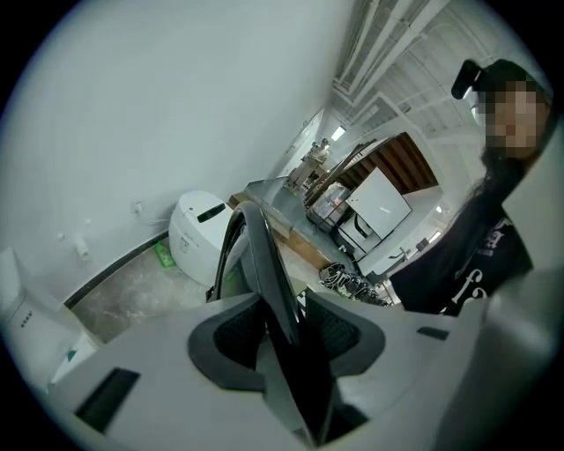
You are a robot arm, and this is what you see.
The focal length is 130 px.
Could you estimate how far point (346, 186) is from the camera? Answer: The depth is 3.55 metres.
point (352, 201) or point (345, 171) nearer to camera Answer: Point (352, 201) is the nearer one.
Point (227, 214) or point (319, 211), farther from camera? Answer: I think point (319, 211).
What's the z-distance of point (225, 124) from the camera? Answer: It's roughly 0.74 metres from the lens.
